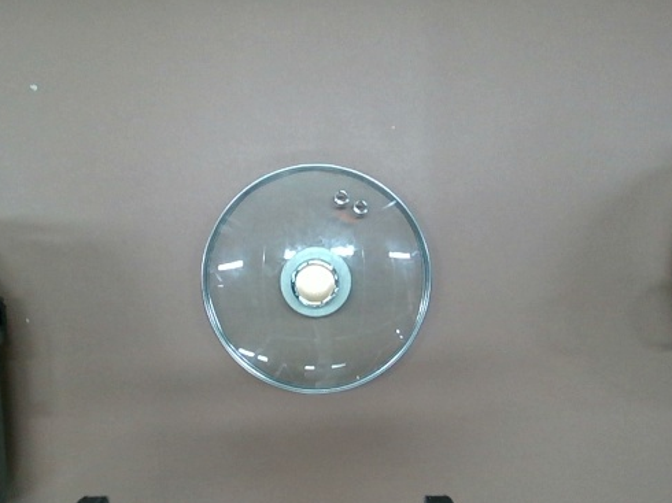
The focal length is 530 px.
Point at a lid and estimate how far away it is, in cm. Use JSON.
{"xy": [317, 273], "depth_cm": 51.3}
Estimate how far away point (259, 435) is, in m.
0.579
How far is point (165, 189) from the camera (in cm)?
55.5
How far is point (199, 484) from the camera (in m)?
0.586
